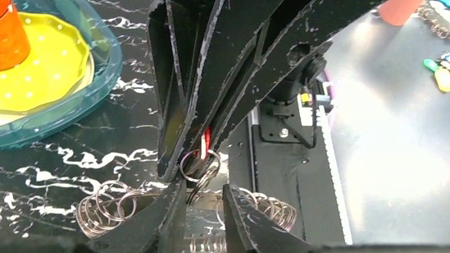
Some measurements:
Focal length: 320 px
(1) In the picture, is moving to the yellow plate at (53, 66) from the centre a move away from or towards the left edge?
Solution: towards
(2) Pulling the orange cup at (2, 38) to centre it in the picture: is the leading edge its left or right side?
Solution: right
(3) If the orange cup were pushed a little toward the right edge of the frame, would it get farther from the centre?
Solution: no
